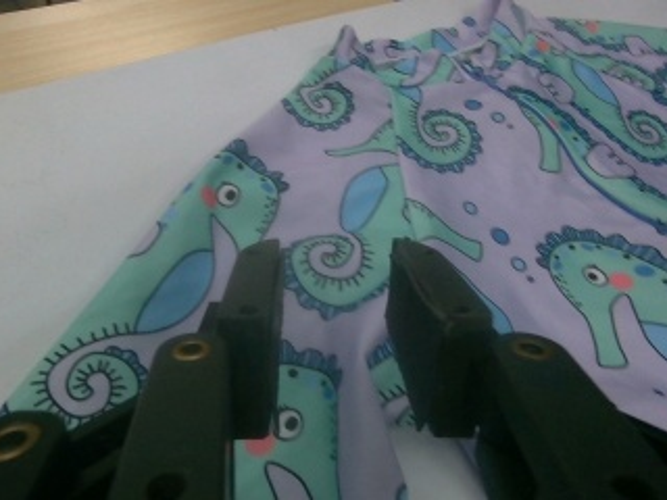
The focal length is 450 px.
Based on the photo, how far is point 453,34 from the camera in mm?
288

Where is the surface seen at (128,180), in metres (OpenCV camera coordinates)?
(-0.081, -0.028, 0.173)

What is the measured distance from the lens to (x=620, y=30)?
1.087 feet

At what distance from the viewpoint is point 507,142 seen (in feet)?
0.723

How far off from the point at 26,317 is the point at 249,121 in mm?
122

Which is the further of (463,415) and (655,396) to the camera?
(655,396)

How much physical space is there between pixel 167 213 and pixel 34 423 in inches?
4.71

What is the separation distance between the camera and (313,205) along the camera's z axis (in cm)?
18.3

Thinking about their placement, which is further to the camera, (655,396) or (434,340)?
(655,396)

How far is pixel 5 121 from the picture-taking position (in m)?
0.176

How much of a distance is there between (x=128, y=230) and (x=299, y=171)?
0.240 feet

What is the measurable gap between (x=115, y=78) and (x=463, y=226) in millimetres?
172

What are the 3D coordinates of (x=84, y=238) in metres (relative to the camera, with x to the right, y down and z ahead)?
(-0.089, -0.004, 0.154)

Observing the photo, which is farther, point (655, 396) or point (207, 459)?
point (655, 396)

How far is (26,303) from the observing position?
13.6 cm

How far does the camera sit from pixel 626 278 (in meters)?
0.194

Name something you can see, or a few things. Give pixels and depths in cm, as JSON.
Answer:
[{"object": "sleeve fabric", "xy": [338, 265], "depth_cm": 16.8}]

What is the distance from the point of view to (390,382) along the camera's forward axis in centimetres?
14.3
